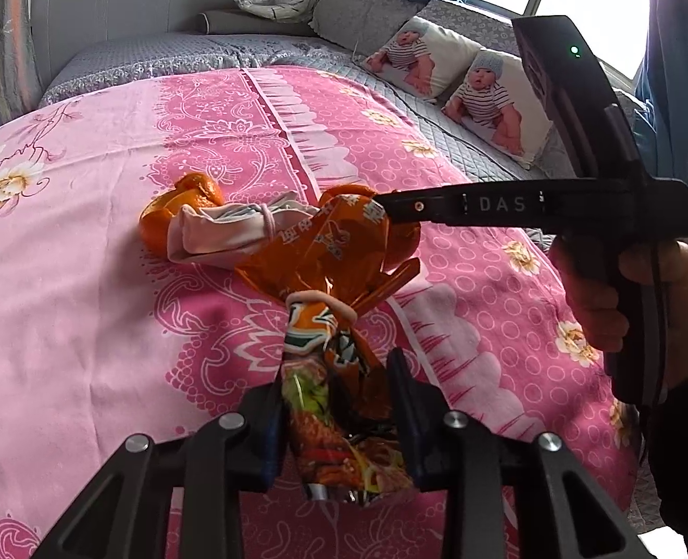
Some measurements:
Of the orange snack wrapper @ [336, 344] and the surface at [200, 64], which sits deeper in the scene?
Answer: the surface at [200, 64]
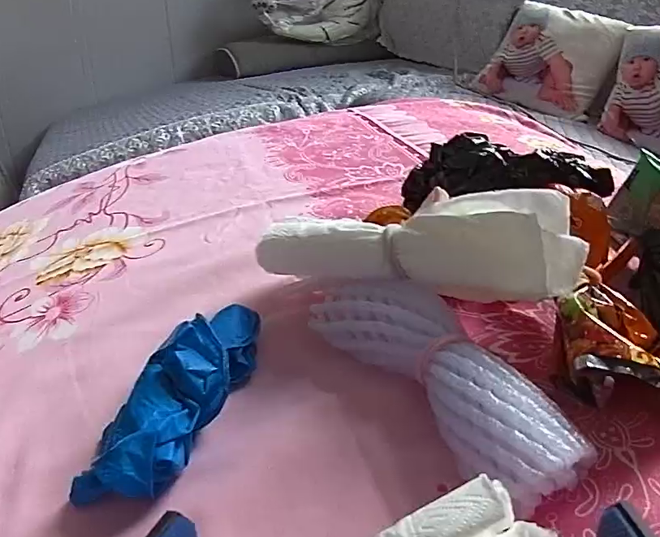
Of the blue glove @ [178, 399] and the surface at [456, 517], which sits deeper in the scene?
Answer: the blue glove @ [178, 399]
